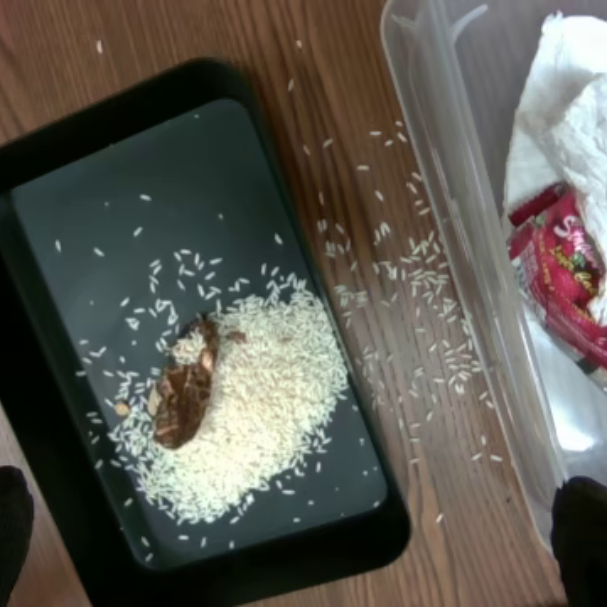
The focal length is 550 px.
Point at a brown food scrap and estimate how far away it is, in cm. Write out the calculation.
Pixel: (186, 378)
Edges: (160, 378), (210, 386)
Size in the image = sqrt((210 - 160)**2 + (386 - 378)**2) = 51 px
True size ~ 2.7 cm
Distance from the camera = focal length * true size / size in the image = 550 * 2.7 / 51 = 29.1 cm
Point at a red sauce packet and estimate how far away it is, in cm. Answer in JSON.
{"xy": [557, 262], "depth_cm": 26.3}
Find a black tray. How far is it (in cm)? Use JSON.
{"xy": [171, 144], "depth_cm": 29.6}
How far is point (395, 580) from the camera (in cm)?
32.7
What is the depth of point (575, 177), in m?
0.245
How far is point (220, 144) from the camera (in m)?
0.294
